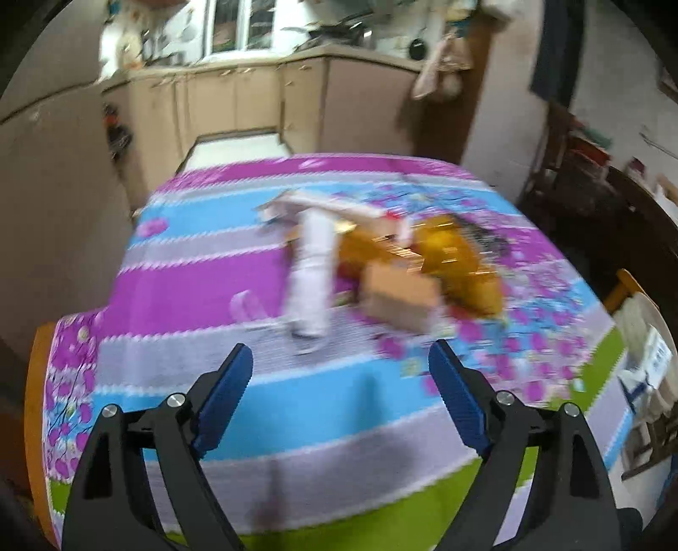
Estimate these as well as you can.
Operator: Point x=459, y=219 is how far from the camera? I need it in inches. Format: JSON
Robot: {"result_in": 10.8}
Operator: How far away does point x=401, y=447 sit from the point where this was shot? I need it in inches. Format: JSON
Robot: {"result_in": 5.0}
Operator: What distance is there between point x=352, y=143 and point x=459, y=219? I need it in inches. Format: JSON
Robot: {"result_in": 39.6}
Operator: Can you tell me whether point x=425, y=97 or point x=352, y=143 is closer to the camera? Format: JSON
Robot: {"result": "point x=425, y=97"}
Operator: What's the as-the-crow-flies distance from point x=425, y=97 to point x=401, y=447? I need it in inches. Format: JSON
Robot: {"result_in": 47.9}
